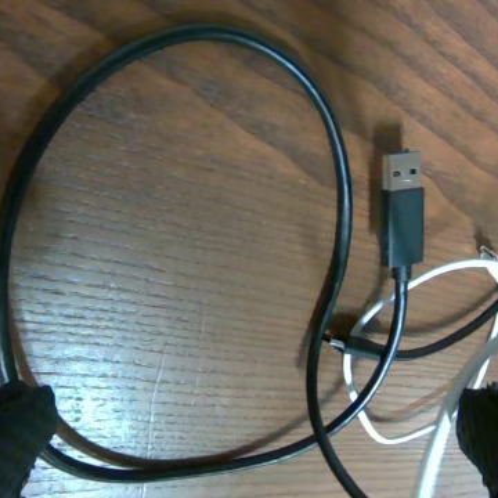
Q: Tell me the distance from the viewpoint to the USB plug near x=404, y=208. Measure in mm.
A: Its depth is about 163 millimeters.
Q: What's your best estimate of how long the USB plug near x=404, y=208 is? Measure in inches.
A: Best guess, 1.6 inches.
